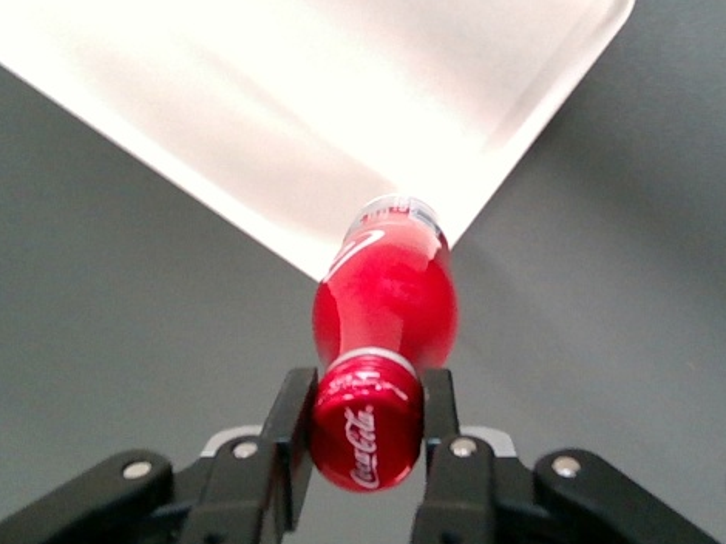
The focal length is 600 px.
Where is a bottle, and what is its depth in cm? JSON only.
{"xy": [386, 300], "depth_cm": 16.9}
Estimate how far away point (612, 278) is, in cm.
37.4
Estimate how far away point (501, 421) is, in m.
0.40
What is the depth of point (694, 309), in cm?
37.8
